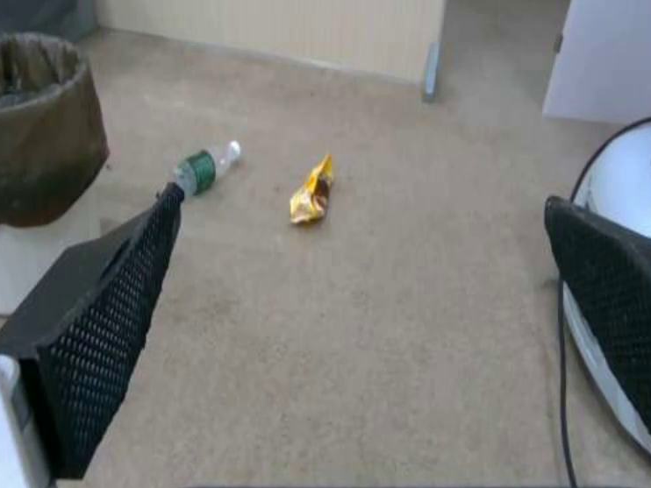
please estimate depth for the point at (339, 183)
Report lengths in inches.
About 38.7 in
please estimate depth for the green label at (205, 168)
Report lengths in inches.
About 35.2 in
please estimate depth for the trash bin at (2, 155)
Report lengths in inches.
About 20.8 in
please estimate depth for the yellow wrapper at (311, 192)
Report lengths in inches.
About 36.0 in
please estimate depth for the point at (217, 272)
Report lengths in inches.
About 29.8 in
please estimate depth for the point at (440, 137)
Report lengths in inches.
About 47.1 in
